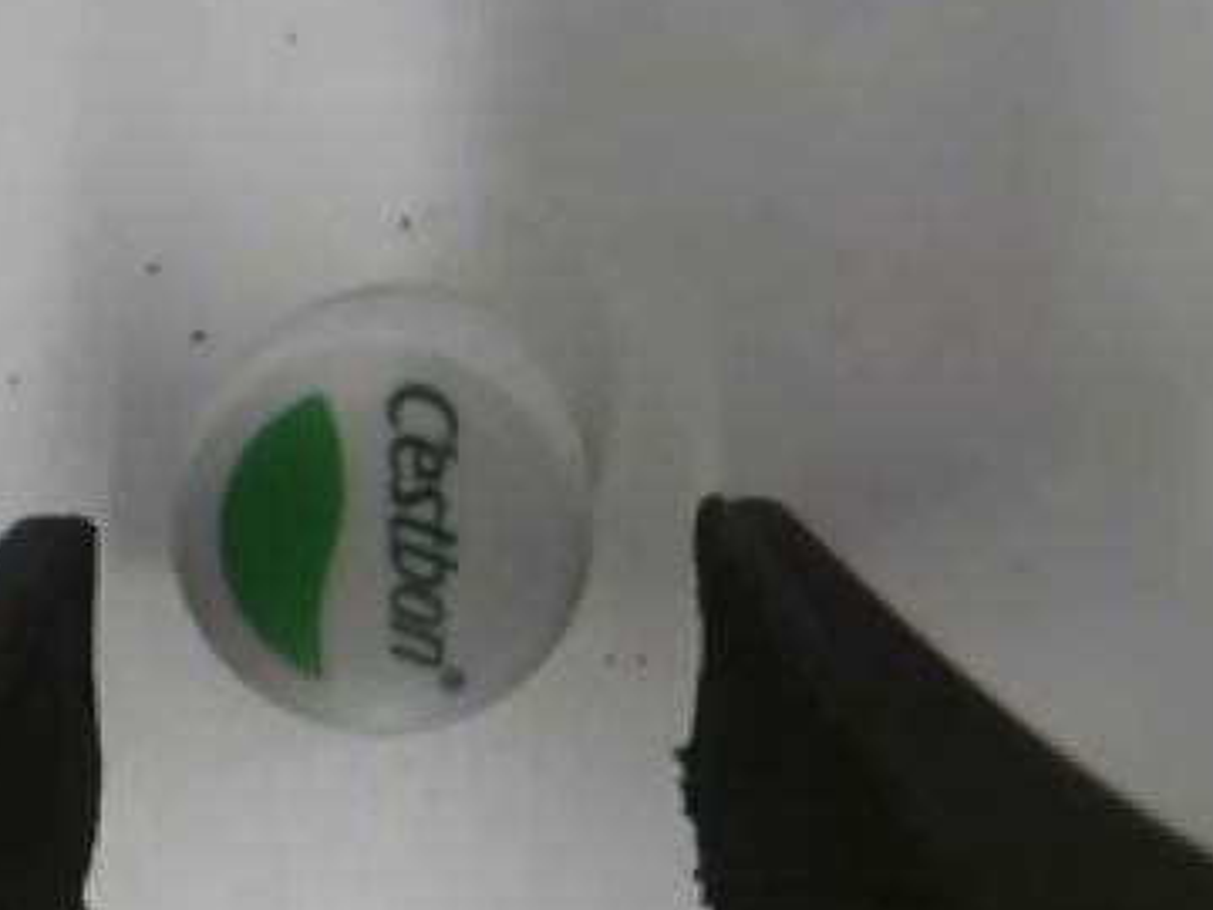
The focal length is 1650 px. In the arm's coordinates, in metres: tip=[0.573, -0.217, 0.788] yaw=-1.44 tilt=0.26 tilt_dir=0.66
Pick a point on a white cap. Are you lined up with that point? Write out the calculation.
White cap: pixel (379, 510)
Going straight down, the gripper lands at: (396, 644)
Gap right in the picture ≈ 0.000 m
Gap up in the picture ≈ 0.013 m
Picture right, in the arm's axes = (cos(yaw), sin(yaw)) = (cos(-1.44), sin(-1.44)) = (0.130, -0.991)
Picture up, in the arm's axes = (-sin(yaw), cos(yaw)) = (0.991, 0.130)
Move = gap right * picture right + gap up * picture up = 0.000 * (0.130, -0.991) + 0.013 * (0.991, 0.130) = (0.013, 0.002) m
New position = tip + move = (0.573, -0.217) + (0.013, 0.002) = (0.586, -0.215) m
Distance to move = sqrt(0.013^2 + 0.002^2) = 0.013 m
Lined up (within 0.02 m)? 0.013 < 0.02, so yes
